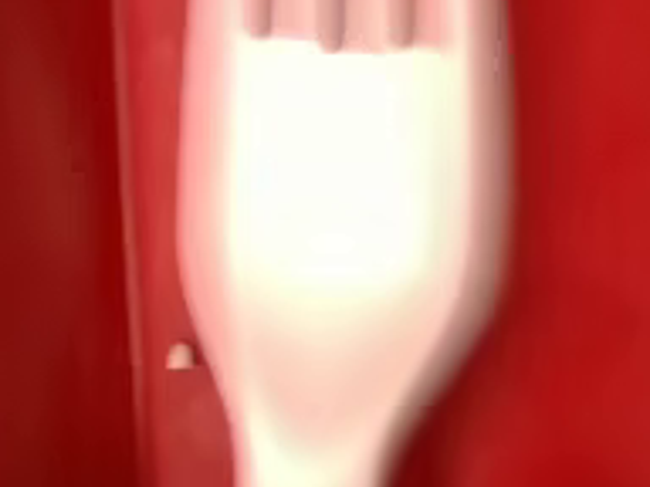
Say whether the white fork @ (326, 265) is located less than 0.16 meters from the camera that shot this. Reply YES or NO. YES.
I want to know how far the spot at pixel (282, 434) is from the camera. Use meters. 0.096 meters.
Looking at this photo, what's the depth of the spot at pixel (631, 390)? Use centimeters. 10.0 centimeters.
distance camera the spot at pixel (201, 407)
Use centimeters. 10.6 centimeters.
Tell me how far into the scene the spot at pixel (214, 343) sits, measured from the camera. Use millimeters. 99 millimeters.
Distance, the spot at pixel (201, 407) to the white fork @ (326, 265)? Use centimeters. 2.2 centimeters.
